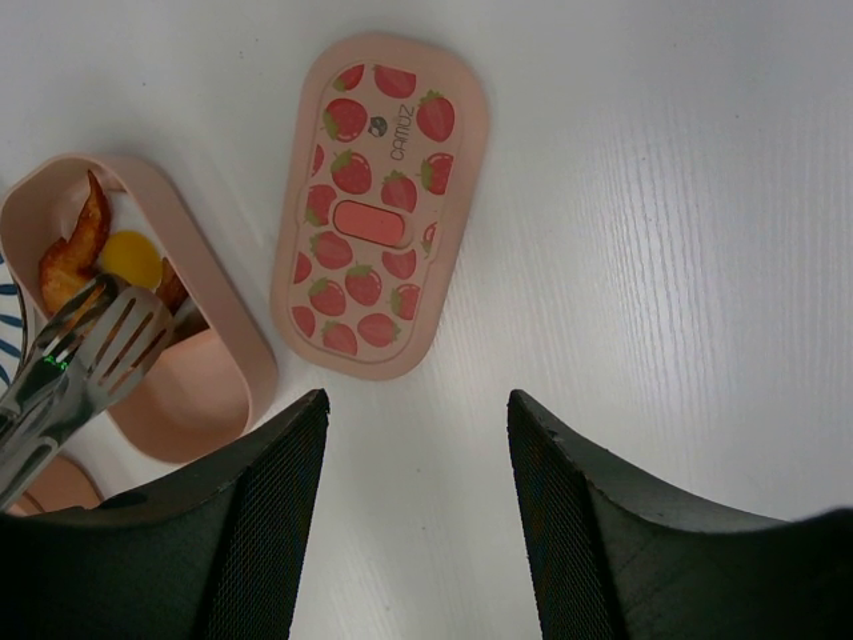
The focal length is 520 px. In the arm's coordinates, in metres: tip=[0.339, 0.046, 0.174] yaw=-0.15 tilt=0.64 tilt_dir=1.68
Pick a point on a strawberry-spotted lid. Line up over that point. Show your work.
Strawberry-spotted lid: pixel (392, 127)
Spot straight below the gripper: (469, 290)
Offset right in the image ≈ -0.043 m
Offset up in the image ≈ 0.088 m
Image right, in the arm's axes = (cos(yaw), sin(yaw)) = (cos(-0.15), sin(-0.15)) = (0.989, -0.149)
Image up, in the arm's axes = (-sin(yaw), cos(yaw)) = (0.149, 0.989)
Move = offset right · image right + offset up · image up = -0.043 · (0.989, -0.149) + 0.088 · (0.149, 0.989) = (-0.029, 0.093) m
New position = tip + move = (0.339, 0.046) + (-0.029, 0.093) = (0.310, 0.139) m
Distance to move = √((-0.029)² + 0.093²) = 0.097 m
Lined up already (within 0.02 m)? 0.097 ≥ 0.02, so no
